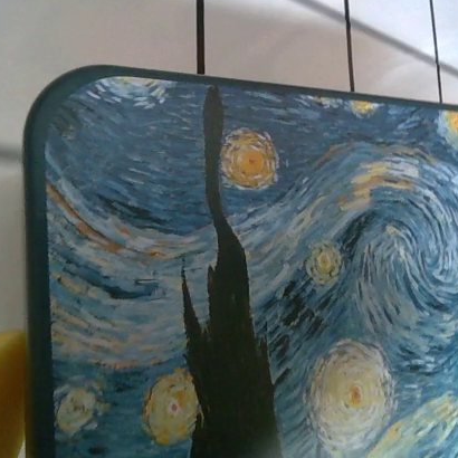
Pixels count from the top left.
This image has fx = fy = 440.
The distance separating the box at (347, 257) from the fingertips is 1.1 in.
